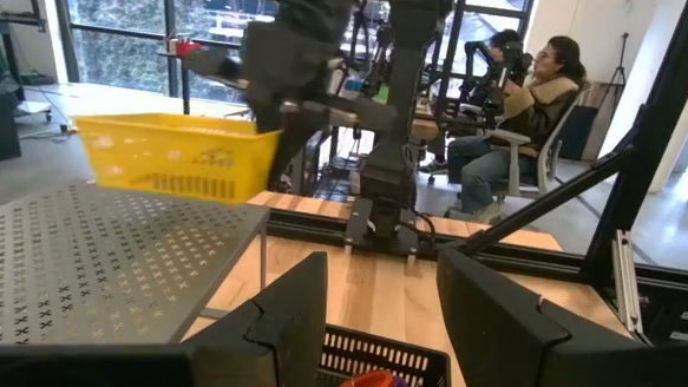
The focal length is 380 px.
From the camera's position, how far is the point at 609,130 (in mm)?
3955

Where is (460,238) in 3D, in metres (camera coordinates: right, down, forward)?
(0.213, 0.083, 0.688)

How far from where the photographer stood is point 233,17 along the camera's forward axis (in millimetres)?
4398

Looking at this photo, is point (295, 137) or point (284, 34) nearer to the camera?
point (284, 34)

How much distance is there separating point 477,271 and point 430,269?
0.557 meters

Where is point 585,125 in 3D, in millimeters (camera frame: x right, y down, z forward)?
(2587, -725, 4006)

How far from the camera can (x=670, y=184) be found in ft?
12.583

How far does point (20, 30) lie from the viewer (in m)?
4.124

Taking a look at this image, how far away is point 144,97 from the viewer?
188.11 inches

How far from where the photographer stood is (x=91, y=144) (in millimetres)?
287

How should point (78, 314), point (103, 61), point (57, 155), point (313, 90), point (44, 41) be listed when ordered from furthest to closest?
point (103, 61), point (44, 41), point (57, 155), point (313, 90), point (78, 314)

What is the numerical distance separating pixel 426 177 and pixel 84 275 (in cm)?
318.8

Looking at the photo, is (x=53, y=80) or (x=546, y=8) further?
(x=53, y=80)

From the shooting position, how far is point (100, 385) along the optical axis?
0.117 feet

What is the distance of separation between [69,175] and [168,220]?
123.38 inches

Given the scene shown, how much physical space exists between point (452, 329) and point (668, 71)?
0.602 meters

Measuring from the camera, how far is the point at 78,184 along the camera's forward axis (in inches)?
16.41

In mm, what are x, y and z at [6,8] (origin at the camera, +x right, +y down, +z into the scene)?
(-3202, -1753, 3716)

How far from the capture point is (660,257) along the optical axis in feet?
8.379

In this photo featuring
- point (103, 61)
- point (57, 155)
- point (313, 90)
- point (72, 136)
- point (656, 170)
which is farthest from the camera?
point (103, 61)

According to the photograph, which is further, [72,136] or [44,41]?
[44,41]

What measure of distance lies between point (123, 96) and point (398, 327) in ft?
17.344

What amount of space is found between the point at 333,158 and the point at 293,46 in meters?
2.940
